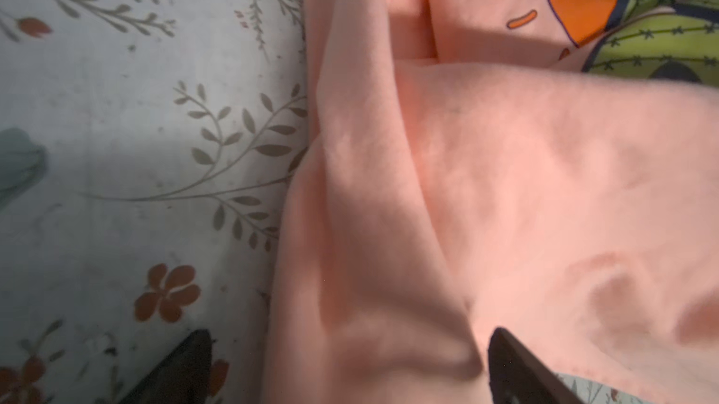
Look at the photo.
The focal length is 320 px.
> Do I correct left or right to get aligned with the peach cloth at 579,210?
right
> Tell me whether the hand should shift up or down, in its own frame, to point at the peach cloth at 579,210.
up
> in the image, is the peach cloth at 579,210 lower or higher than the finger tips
higher
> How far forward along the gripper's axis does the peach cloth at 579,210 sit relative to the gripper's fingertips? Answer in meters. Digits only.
0.018
